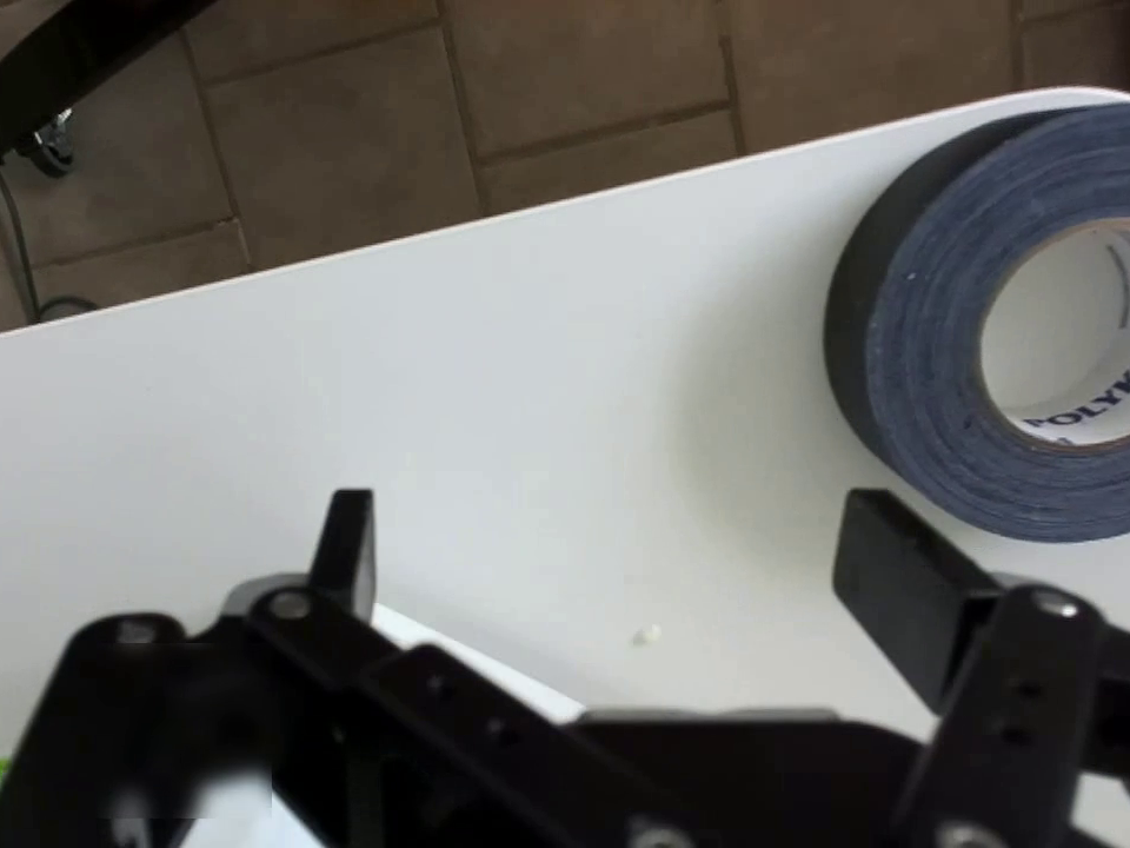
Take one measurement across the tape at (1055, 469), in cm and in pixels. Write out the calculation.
Real span ≈ 15.0 cm
Edge pixels: (1006, 119), (1006, 535)
Span in the image = 535 - 119 = 416 px
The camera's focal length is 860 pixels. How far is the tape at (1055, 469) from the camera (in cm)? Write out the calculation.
Depth = focal length × real span / span in the image = 860 × 15.0 / 416 = 31.0 cm
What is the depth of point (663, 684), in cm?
41.3
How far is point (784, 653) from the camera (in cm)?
40.3
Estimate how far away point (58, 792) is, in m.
0.083
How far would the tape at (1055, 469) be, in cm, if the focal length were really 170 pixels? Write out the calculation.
Depth = focal length × real span / span in the image = 170 × 15.0 / 416 = 6.1 cm
